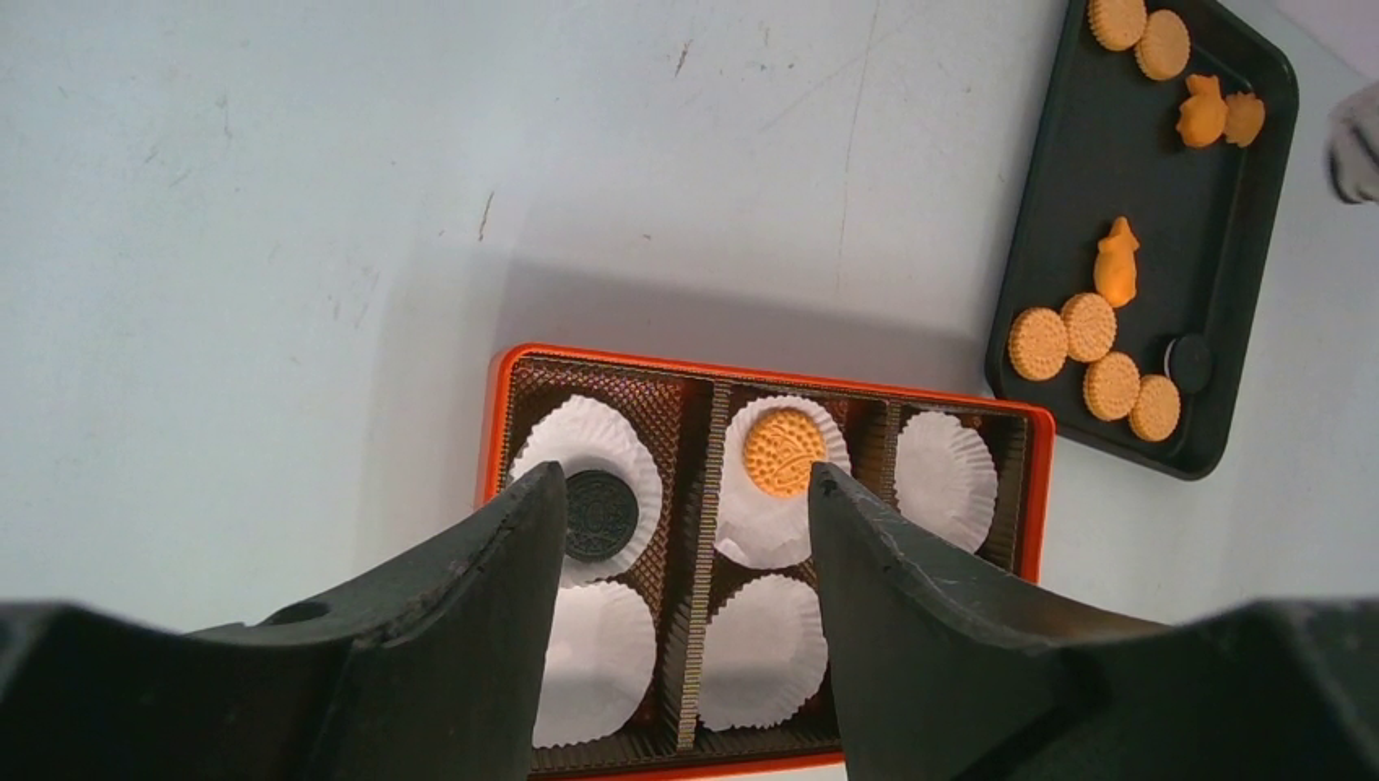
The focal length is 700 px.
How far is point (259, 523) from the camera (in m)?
0.313
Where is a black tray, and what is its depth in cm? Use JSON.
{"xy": [1113, 166], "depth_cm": 50.4}
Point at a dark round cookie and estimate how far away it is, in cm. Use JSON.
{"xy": [600, 497], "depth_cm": 35.6}
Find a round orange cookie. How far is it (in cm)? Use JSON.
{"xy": [783, 446], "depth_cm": 39.3}
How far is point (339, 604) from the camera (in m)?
0.075
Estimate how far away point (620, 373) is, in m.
0.357
